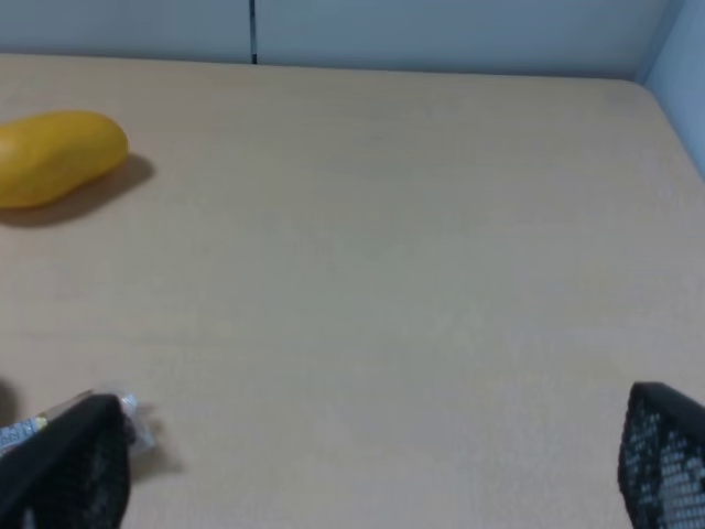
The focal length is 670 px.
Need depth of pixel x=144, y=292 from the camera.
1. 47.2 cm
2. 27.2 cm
1
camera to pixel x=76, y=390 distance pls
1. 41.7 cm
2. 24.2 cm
1
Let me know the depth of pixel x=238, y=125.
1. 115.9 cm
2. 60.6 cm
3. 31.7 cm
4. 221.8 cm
2
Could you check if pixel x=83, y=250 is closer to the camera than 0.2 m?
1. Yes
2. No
2
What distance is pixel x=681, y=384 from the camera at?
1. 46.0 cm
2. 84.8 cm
1
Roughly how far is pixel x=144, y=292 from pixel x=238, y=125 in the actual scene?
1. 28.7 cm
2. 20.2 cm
2
